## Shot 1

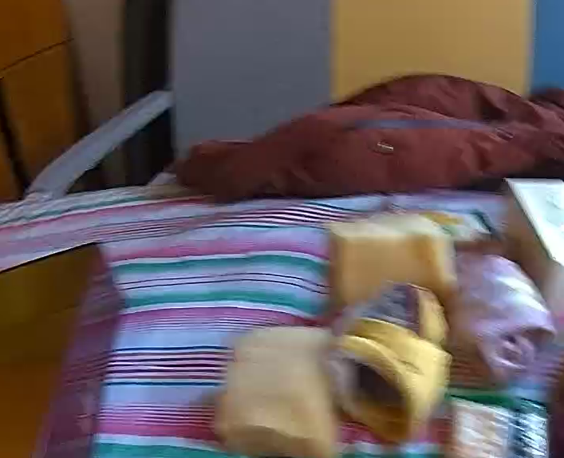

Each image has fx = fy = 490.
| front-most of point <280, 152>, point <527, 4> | point <280, 152> |
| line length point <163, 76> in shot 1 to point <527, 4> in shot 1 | 83.3 cm |
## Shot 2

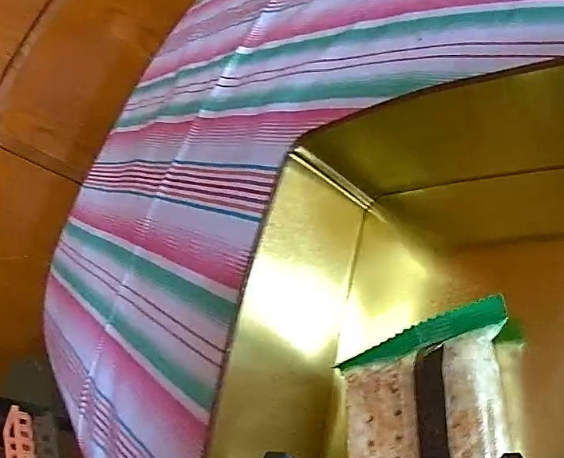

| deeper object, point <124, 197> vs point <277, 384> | point <124, 197> |
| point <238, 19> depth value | 44.7 cm |
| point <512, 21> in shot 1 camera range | 81.3 cm |
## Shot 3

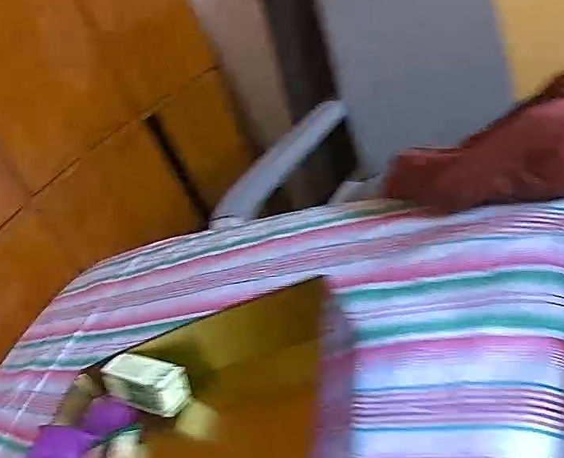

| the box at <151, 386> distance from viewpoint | 37.1 cm |
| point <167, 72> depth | 135.3 cm |
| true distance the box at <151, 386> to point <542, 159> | 36.4 cm |
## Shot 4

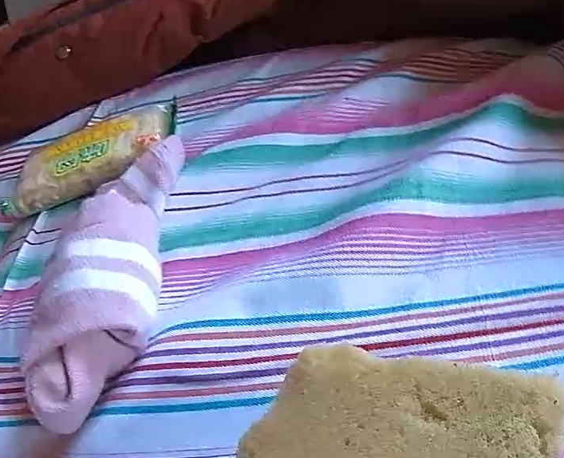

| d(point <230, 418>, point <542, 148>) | 18.4 cm |
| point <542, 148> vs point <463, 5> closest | point <542, 148> |
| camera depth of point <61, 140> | 27.5 cm |
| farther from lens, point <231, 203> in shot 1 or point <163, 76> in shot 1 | point <163, 76> in shot 1 |
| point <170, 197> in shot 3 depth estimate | 131.7 cm |
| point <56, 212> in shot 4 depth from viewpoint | 26.1 cm |
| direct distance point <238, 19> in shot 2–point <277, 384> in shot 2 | 38.0 cm |
